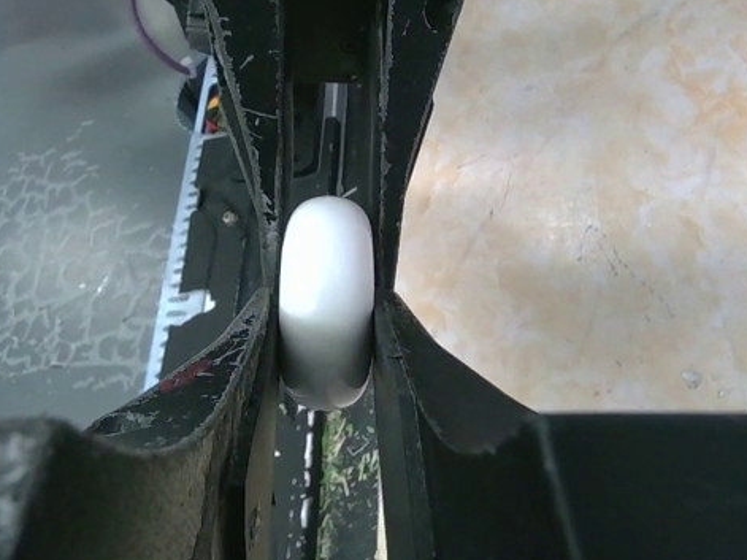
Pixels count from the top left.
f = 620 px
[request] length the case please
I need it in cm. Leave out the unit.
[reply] 4.8
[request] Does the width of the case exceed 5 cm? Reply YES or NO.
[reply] NO.
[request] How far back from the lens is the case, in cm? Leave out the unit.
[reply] 12.9
